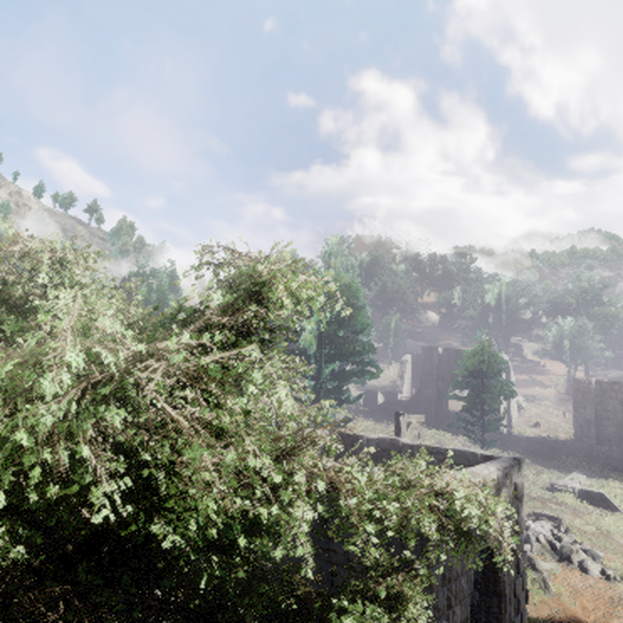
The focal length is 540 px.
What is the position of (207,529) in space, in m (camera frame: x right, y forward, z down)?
(-0.96, 5.04, 1.94)

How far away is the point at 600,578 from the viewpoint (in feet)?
68.5

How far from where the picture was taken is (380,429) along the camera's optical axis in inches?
1592

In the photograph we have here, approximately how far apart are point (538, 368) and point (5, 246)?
8531cm

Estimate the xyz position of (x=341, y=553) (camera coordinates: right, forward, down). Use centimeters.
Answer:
(50, 1050, 437)

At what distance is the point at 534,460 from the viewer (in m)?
38.5

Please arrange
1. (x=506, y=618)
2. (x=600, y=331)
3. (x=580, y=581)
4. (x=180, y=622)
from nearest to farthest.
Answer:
(x=180, y=622), (x=506, y=618), (x=580, y=581), (x=600, y=331)

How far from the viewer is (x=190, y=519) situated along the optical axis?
4.68 metres

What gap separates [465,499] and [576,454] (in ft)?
126

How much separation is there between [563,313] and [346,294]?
62049 millimetres

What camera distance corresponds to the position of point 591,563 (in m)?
22.0

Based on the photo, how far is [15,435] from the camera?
2.50 meters

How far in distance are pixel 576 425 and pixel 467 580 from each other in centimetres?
3299

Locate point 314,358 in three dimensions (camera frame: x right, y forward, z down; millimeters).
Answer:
(67, 28198, 2284)

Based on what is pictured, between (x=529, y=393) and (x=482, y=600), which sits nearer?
(x=482, y=600)

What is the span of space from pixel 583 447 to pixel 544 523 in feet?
56.5

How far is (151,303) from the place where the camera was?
38283mm

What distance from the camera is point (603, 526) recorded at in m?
26.4

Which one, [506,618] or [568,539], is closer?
[506,618]

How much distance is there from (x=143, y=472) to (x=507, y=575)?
39.1 feet

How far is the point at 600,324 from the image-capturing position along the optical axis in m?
78.0

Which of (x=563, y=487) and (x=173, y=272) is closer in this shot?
(x=563, y=487)

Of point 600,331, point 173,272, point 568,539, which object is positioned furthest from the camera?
point 600,331
